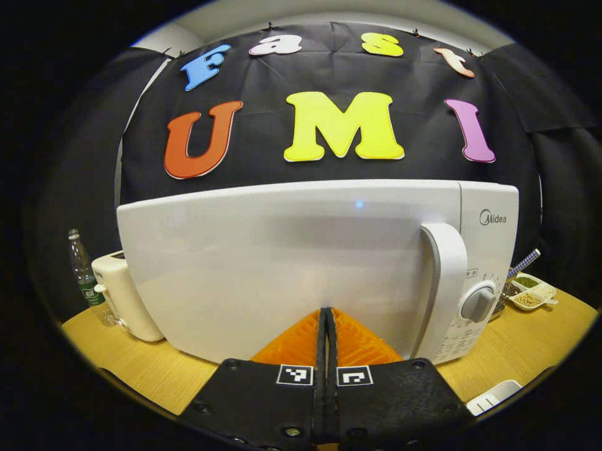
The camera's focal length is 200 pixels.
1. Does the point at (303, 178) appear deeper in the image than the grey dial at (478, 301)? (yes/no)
Yes.
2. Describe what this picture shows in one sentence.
A gripper with orange fingers faces a white Midea microwave on a wooden table, with colourful letters spelling "Fast UMI" on a black cloth behind it and a bottle and a few other items to the sides.
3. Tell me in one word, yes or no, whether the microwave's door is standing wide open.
No
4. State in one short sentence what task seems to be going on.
The gripper seems to be approaching the microwave, perhaps to open or close its door.
